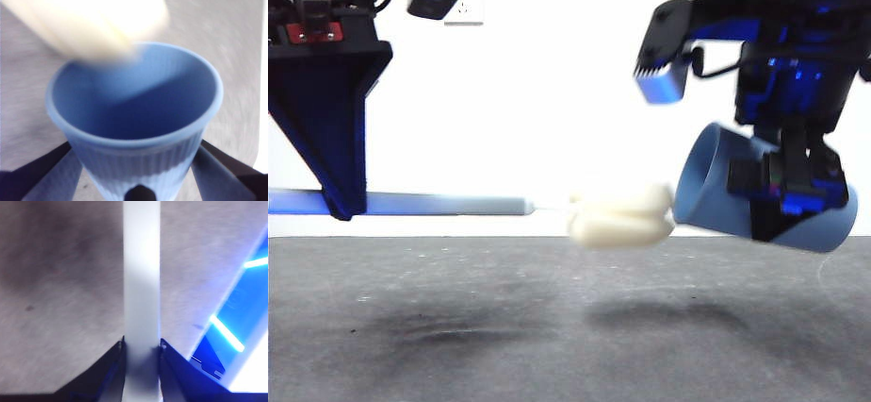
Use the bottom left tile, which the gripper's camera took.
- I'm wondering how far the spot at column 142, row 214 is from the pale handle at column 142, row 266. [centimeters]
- 2.4 centimeters
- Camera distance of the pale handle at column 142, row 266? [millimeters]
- 112 millimeters
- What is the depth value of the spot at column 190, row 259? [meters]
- 0.217 meters
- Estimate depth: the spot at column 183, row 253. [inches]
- 8.5 inches
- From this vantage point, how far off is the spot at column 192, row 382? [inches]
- 3.3 inches
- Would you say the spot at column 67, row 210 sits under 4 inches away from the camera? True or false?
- false
